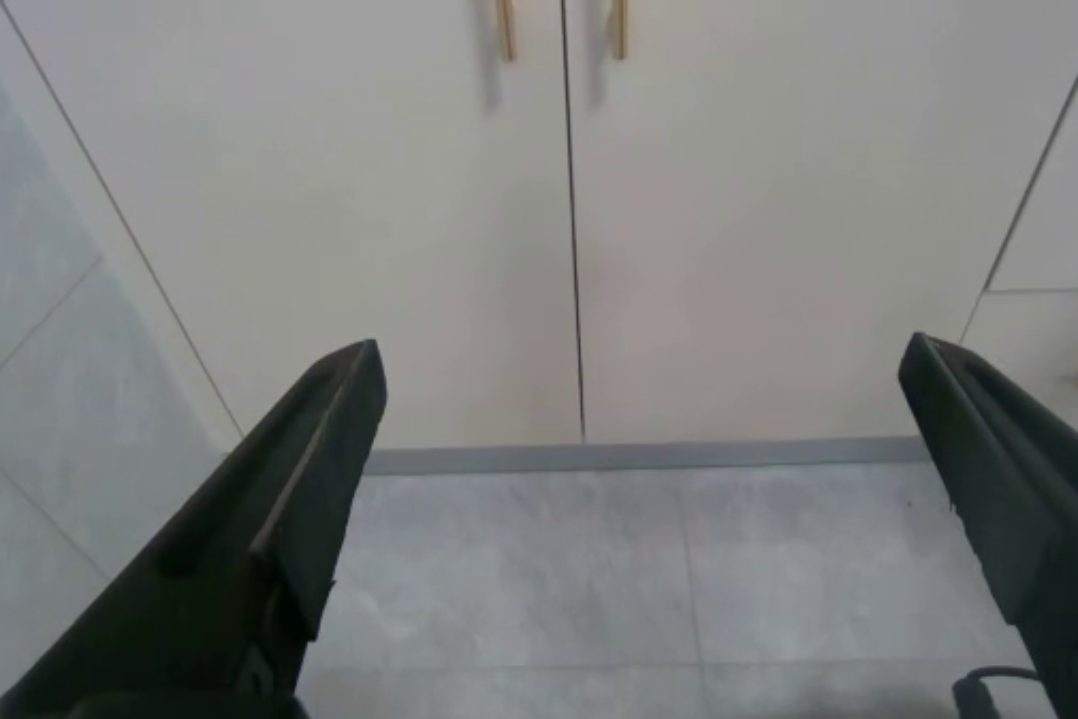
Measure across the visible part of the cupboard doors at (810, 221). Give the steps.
Actual size ≈ 41.9 cm
Opposite edges: (577, 221), (1008, 221)
Size in the image = 1008 − 577 = 431 px
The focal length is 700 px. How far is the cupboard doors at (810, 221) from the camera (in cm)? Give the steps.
Depth = focal length × actual size / size in the image = 700 × 41.9 / 431 = 68.1 cm
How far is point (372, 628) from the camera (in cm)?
84.6
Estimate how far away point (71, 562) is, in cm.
61.2
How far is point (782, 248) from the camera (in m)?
0.686
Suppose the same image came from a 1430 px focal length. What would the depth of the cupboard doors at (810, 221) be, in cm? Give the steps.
Depth = focal length × actual size / size in the image = 1430 × 41.9 / 431 = 139.0 cm
